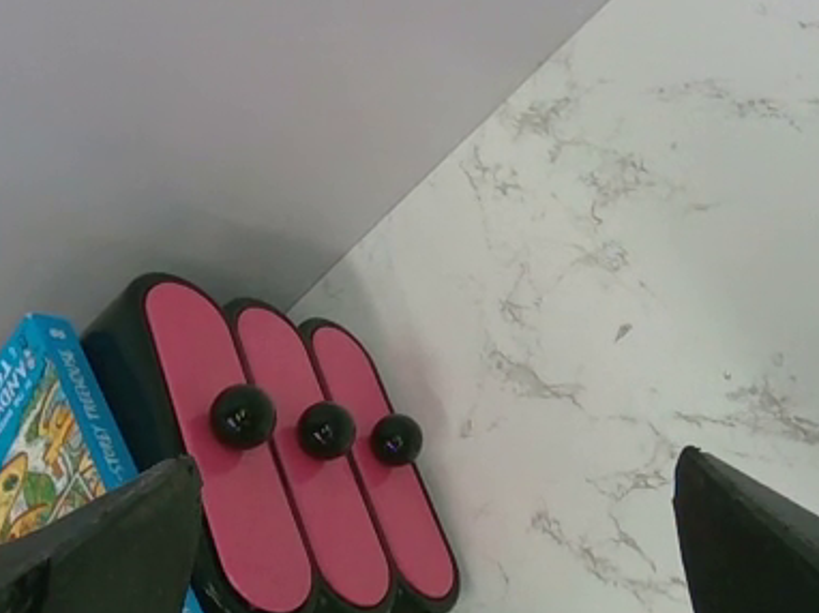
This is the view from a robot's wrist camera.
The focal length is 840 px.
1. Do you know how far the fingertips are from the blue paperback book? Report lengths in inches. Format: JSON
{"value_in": 12.0}
